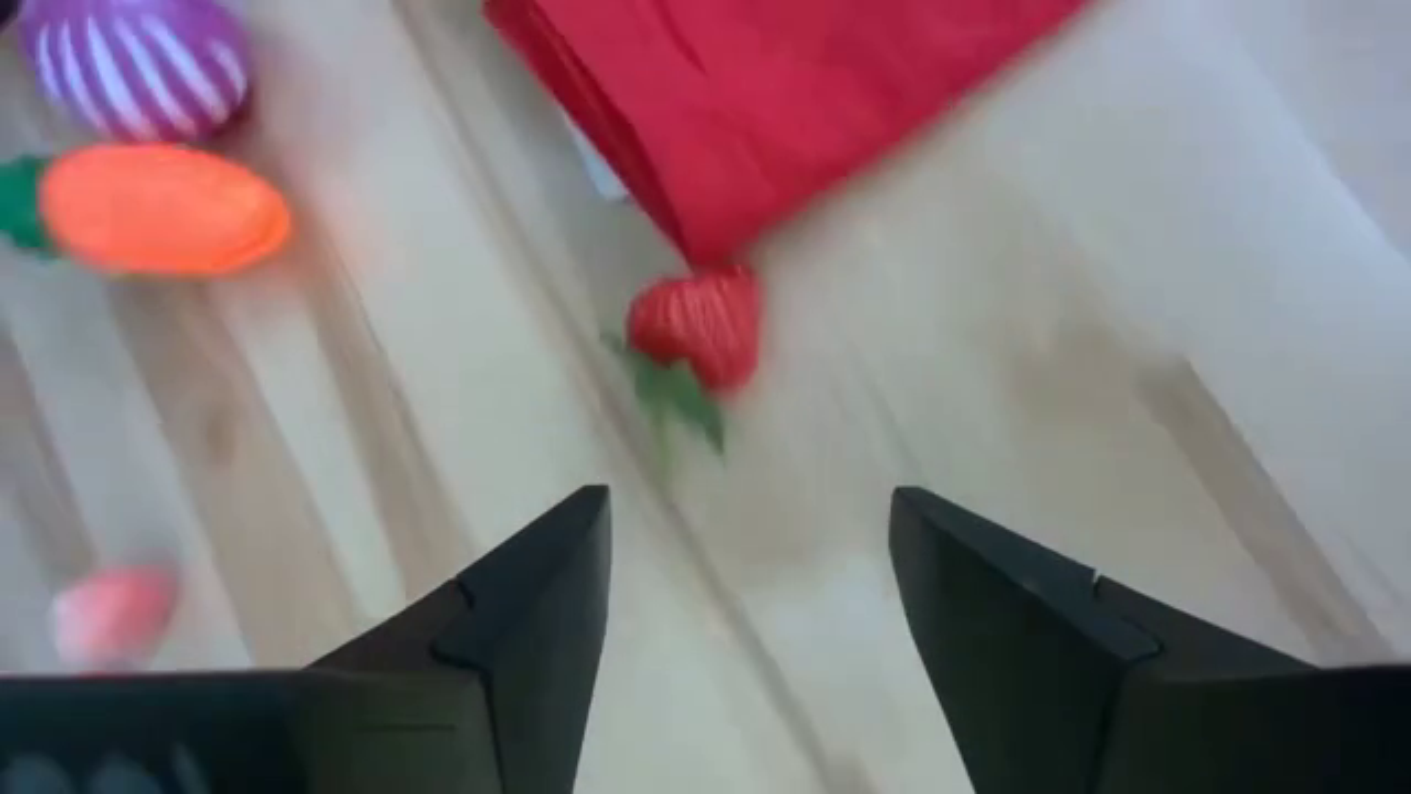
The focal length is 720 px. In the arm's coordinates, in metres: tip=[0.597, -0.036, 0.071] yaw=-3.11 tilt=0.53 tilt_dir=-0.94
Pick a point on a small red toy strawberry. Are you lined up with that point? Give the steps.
Small red toy strawberry: at (688, 351)
Spot straight below the gripper: (831, 493)
Gap right in the image ≈ -0.027 m
Gap up in the image ≈ 0.032 m
Image right, in the arm's axes = (cos(yaw), sin(yaw)) = (cos(-3.11), sin(-3.11)) = (-1.000, -0.032)
Image up, in the arm's axes = (-sin(yaw), cos(yaw)) = (0.032, -1.000)
Move = gap right * image right + gap up * image up = -0.027 * (-1.000, -0.032) + 0.032 * (0.032, -1.000) = (0.028, -0.031) m
Target = tip + move = (0.597, -0.036) + (0.028, -0.031) = (0.625, -0.067) m
Distance to move = sqrt(0.028^2 + (-0.031)^2) = 0.042 m
Lined up (within 0.02 m)? 0.042 >= 0.02, so no
